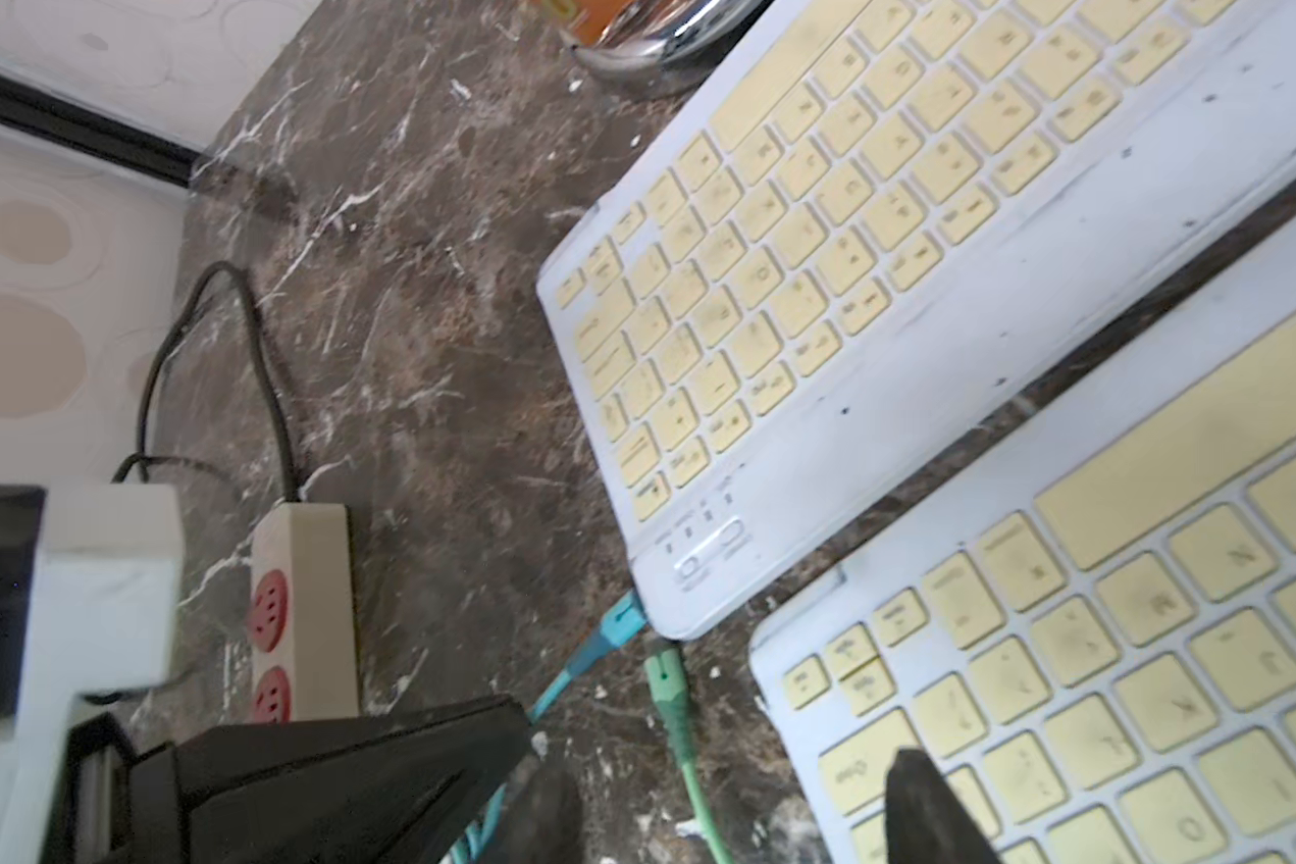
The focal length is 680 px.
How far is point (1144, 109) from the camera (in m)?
0.158
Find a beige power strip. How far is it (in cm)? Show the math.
Location: (304, 603)
Opposite edges: (248, 614), (352, 609)
Apparent span = √((352 - 248)² + (614 - 609)²) = 104 px
Real span ≈ 5.2 cm
Distance from the camera = focal length · real span / apparent span = 680 · 5.2 / 104 = 34.0 cm
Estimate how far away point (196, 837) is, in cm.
14.7
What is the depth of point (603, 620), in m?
0.240
